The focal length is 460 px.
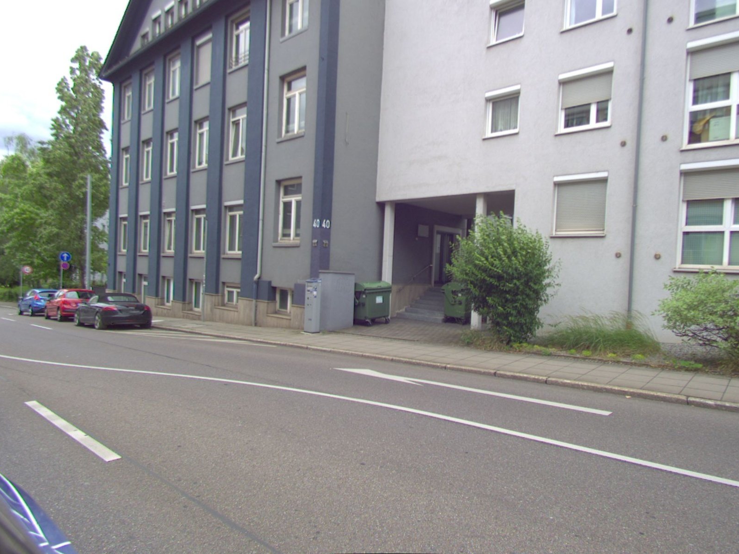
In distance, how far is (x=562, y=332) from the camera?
10574 mm

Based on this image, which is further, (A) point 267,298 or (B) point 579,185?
(A) point 267,298

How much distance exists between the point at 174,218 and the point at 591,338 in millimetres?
19920

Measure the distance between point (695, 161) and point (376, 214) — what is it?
392 inches

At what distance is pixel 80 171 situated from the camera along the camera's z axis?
37.3 meters

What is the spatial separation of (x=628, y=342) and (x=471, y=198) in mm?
7937

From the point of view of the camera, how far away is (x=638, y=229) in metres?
10.9

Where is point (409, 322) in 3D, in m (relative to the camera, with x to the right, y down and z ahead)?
(1.48, 1.59, 16.58)

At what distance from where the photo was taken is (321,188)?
15044mm

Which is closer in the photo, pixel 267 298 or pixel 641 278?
pixel 641 278

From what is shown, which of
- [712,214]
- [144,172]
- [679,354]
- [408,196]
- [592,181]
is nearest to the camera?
[679,354]

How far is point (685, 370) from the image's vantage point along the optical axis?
7978 millimetres

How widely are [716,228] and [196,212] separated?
65.1 feet

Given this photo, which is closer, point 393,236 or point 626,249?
point 626,249

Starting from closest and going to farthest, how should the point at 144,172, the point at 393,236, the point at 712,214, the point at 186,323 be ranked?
the point at 712,214, the point at 393,236, the point at 186,323, the point at 144,172

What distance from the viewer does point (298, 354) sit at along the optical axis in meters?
11.1

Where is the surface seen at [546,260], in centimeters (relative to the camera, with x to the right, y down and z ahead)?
(416, -38, 1068)

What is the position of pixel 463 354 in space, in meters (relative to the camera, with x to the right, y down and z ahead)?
(2.12, 1.71, 10.29)

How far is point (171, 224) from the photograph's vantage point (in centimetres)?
2324

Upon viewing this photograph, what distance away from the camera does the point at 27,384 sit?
23.3ft

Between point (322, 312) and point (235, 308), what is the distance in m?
5.77

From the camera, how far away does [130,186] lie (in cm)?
2624

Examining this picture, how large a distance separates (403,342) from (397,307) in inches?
228
